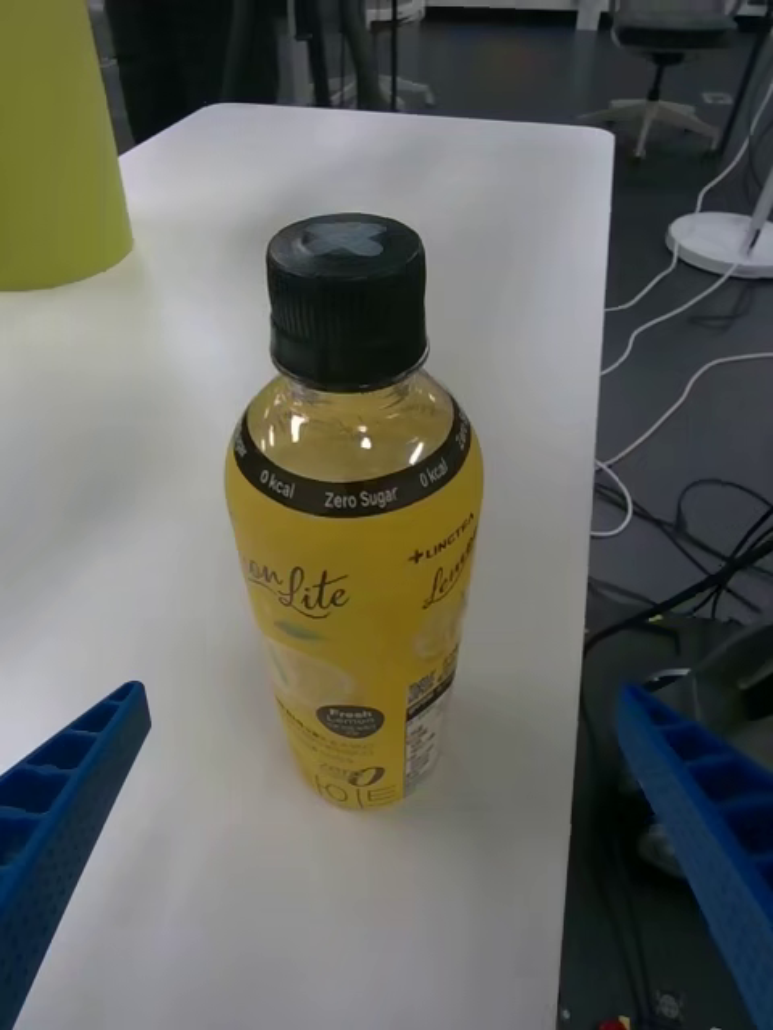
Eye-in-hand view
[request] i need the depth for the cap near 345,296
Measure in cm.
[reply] ~10.8 cm
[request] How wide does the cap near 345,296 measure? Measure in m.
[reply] ~0.028 m
